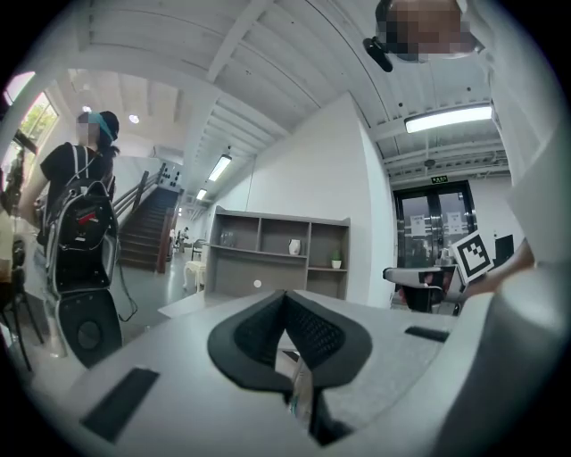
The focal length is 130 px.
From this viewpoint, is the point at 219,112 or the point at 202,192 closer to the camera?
the point at 219,112

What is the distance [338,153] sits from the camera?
3.668ft

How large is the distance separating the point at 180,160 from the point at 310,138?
7.38 meters

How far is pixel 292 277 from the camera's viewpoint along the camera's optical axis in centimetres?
88.1

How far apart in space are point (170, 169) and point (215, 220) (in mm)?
8255

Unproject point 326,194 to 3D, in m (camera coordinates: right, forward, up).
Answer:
(0.367, 1.156, 0.292)

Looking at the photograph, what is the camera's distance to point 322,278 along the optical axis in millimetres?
877

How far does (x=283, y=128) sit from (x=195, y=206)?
4.43m

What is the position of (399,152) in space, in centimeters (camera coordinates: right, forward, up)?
(208.3, 183.2, 136.2)

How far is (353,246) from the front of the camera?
89.1cm

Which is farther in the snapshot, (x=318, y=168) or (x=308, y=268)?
(x=318, y=168)

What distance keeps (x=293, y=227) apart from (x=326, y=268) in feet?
1.15

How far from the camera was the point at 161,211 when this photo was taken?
11.375ft

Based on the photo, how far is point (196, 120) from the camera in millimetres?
1458

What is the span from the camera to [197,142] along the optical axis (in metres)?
1.93

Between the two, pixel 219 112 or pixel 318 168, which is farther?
pixel 219 112

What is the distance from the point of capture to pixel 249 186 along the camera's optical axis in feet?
8.21

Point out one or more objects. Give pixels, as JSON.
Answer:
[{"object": "black backpack", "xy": [83, 230]}]
